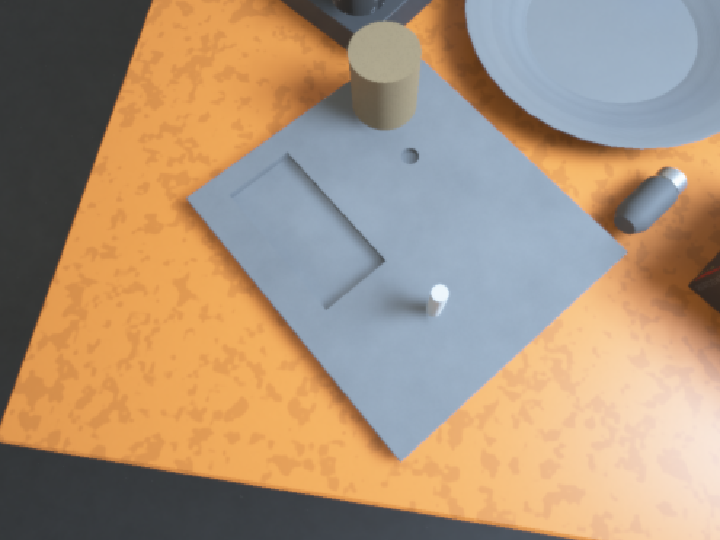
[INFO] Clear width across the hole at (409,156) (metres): 0.012 m
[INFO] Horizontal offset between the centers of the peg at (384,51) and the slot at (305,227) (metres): 0.100 m
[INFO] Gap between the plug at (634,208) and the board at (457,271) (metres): 0.010 m
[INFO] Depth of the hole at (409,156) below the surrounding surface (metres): 0.005 m
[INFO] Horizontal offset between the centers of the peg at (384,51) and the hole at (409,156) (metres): 0.043 m
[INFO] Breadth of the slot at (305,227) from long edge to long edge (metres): 0.046 m
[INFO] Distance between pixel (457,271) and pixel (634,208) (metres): 0.110 m
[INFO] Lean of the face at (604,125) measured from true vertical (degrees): 66 degrees
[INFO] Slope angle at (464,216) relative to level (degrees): 0 degrees
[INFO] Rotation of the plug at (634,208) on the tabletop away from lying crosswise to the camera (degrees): 42 degrees
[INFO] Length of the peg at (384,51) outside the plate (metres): 0.047 m
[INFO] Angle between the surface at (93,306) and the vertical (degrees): 90 degrees
